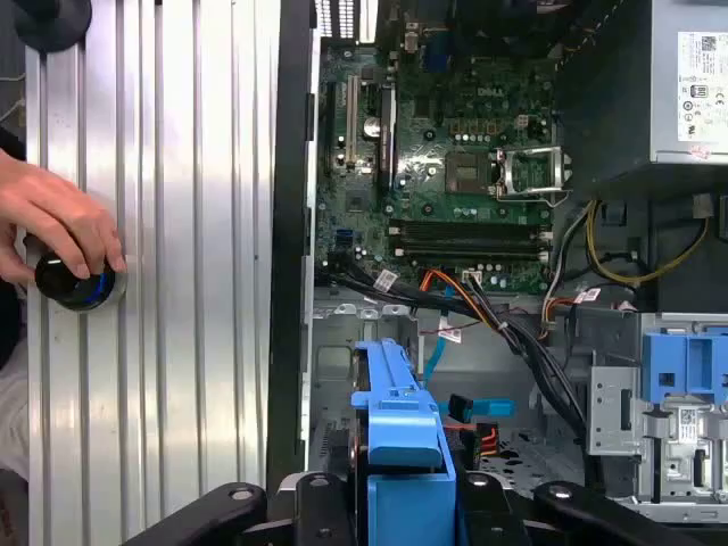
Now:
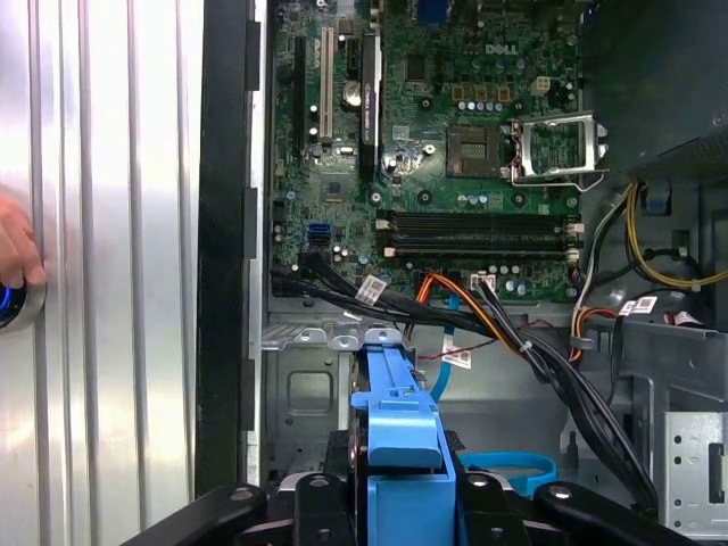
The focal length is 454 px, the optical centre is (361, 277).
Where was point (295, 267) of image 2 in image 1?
[325, 263]
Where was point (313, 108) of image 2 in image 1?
[341, 138]
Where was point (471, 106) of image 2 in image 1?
[465, 137]
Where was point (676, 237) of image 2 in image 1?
[630, 243]
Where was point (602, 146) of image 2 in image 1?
[567, 171]
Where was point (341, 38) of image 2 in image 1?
[364, 83]
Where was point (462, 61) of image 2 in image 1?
[459, 102]
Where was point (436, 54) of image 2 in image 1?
[438, 95]
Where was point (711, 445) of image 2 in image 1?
[623, 390]
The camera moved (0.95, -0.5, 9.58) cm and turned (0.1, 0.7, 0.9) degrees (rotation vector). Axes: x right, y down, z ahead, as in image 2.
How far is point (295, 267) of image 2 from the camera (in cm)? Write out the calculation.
Same point in image 1: (325, 263)
Lens distortion: small
Without the rotation = (325, 263) rotated by (-0.1, -0.7, -0.9) degrees = (319, 264)
Parallax in x = 319 - 295 = 24 px
Pixels from centre = 319 - 361 = -42 px
Depth = (focal length · move right - pixels from centre · move ahead) / parallax = (454 · 0.95 - (-42) · 9.58) / 24 = (431.3 - (-402.36)) / 24 = 833.66 / 24 = 34.7 cm
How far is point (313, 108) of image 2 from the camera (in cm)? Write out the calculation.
Same point in image 1: (341, 138)
Lens distortion: small
Without the rotation = (341, 138) rotated by (-0.1, -0.7, -0.9) degrees = (333, 139)
Parallax in y = 139 - 108 = 31 px
Pixels from centre = 139 - 277 = -138 px
Depth = (focal length · move down - pixels from centre · move ahead) / parallax = (454 · (-0.5) - (-138) · 9.58) / 31 = (-227 - (-1322.04)) / 31 = 1095.04 / 31 = 35.3 cm
